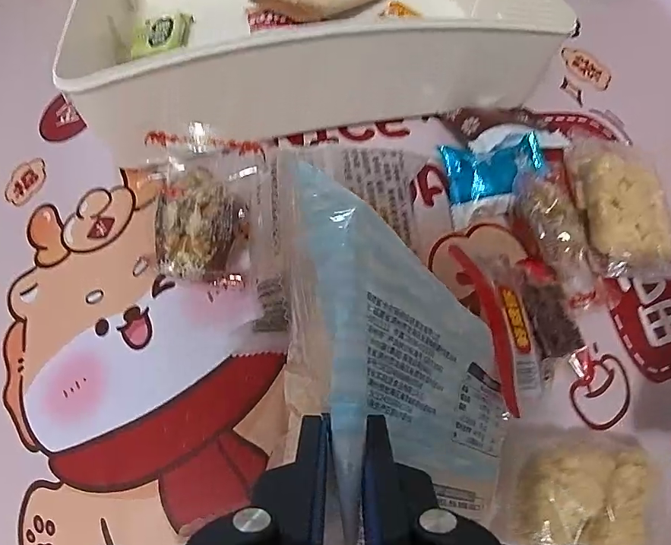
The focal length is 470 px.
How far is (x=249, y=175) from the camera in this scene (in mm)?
224

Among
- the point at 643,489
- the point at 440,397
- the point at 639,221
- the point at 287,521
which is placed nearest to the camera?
the point at 287,521

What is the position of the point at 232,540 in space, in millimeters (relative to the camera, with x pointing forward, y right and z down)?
(66, -17, 44)

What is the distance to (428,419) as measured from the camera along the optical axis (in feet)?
0.48

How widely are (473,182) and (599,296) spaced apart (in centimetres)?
10.3

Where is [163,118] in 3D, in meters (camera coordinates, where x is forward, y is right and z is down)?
(0.241, -0.096, -0.088)

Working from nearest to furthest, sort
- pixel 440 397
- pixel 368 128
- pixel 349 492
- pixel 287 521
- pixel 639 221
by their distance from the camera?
pixel 287 521, pixel 349 492, pixel 440 397, pixel 639 221, pixel 368 128

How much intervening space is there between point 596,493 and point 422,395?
10.9 cm

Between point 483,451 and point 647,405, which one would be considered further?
point 647,405

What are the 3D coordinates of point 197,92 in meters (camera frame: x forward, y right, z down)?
(0.230, -0.073, -0.097)

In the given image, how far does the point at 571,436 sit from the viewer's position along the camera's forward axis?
0.21 metres

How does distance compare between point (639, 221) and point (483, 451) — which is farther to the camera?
point (639, 221)

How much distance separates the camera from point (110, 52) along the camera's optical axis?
0.29 metres

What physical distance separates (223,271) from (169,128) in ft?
0.30

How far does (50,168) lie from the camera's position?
11.06 inches

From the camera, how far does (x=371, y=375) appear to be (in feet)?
0.41

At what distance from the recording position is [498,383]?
17.3 cm

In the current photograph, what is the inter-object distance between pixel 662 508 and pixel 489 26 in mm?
291

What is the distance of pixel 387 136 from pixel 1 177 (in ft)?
0.92

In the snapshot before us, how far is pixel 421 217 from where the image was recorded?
26.8 cm

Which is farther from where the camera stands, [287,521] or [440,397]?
[440,397]

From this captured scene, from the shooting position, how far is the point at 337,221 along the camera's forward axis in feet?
0.42

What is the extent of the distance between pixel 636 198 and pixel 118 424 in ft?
1.07
